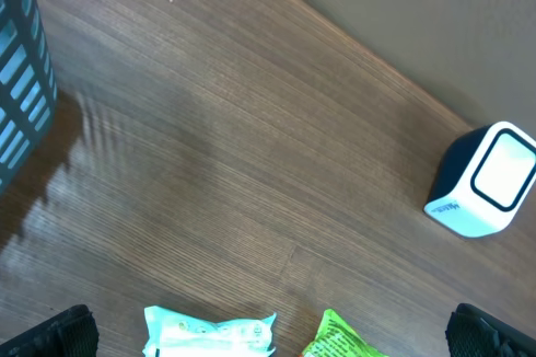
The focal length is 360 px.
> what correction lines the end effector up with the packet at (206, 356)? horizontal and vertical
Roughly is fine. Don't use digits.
sixty millimetres left / one hundred ninety millimetres down
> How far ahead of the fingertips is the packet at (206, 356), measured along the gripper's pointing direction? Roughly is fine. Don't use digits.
one hundred forty-eight millimetres
